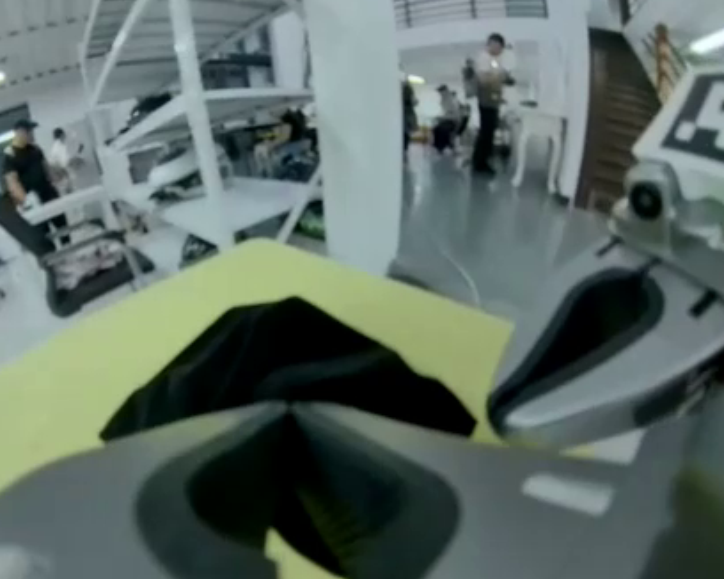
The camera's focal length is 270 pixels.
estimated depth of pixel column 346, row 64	27 inches.
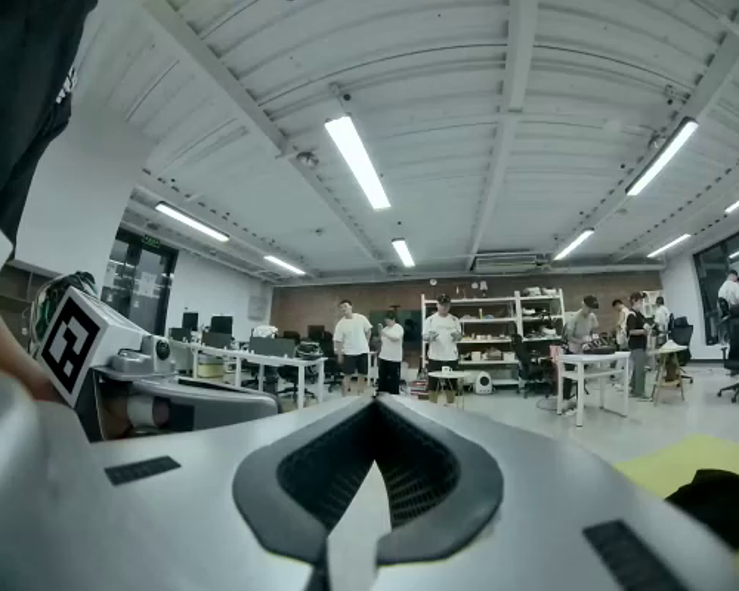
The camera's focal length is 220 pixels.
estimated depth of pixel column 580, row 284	152 inches.
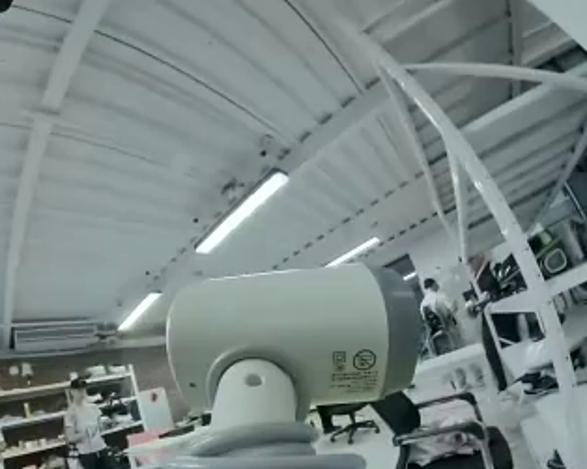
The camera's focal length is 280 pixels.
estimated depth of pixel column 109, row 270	119 inches.
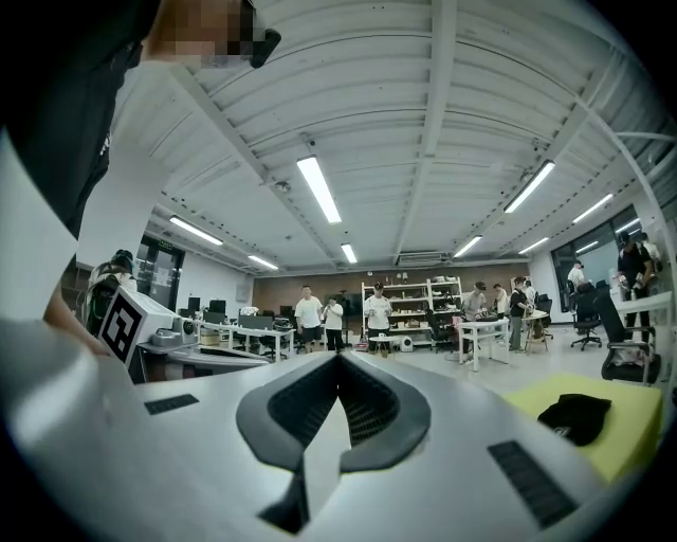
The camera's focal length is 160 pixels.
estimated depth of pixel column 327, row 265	198 inches.
